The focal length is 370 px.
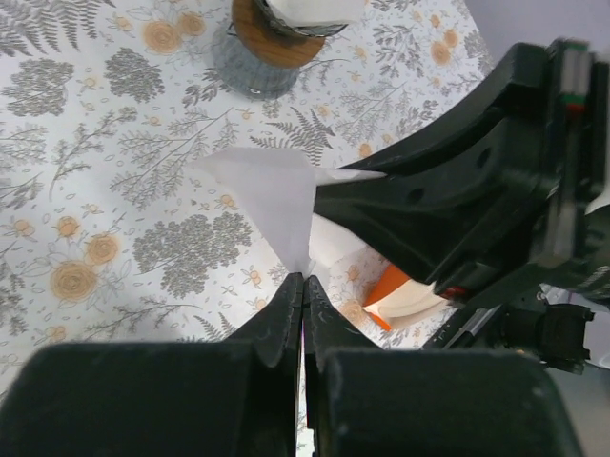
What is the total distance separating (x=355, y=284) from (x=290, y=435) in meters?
0.439

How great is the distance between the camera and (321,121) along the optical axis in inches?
19.77

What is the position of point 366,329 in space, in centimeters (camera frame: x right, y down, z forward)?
(8.1, 13.3, 50.3)

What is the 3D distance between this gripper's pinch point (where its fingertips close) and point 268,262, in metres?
0.310

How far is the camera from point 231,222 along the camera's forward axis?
0.441 metres

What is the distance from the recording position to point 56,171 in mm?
374

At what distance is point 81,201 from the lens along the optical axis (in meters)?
0.380

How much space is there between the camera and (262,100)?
0.469m

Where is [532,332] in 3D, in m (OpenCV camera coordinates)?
(0.334, 0.149, 0.543)

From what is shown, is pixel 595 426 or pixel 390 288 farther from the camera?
pixel 595 426

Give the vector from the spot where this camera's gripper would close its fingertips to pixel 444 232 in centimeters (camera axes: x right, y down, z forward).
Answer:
(6.1, -1.9, 0.9)

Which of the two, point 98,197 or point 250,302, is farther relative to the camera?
point 250,302

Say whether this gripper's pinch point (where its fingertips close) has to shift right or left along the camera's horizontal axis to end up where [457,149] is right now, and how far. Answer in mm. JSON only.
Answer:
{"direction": "right", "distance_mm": 60}

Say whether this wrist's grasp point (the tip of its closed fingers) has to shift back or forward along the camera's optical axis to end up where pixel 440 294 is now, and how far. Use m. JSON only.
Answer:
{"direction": "forward", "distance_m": 0.030}

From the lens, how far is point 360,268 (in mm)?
507

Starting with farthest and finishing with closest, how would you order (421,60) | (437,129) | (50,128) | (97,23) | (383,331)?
(421,60)
(383,331)
(97,23)
(50,128)
(437,129)

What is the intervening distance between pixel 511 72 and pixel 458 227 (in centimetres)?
5.7

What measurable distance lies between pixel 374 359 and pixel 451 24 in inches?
28.67

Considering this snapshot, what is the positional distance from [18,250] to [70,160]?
0.101 metres

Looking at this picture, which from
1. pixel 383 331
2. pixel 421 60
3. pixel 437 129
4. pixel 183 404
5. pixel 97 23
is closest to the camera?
pixel 183 404

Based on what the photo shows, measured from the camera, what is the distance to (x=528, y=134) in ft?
0.344

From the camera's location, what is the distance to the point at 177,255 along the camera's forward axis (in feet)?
1.358

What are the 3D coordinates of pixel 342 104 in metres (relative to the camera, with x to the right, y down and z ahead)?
(0.051, -0.178, 0.518)

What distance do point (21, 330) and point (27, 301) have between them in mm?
28

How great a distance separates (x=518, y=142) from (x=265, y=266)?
1.224ft

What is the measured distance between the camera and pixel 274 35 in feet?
1.196
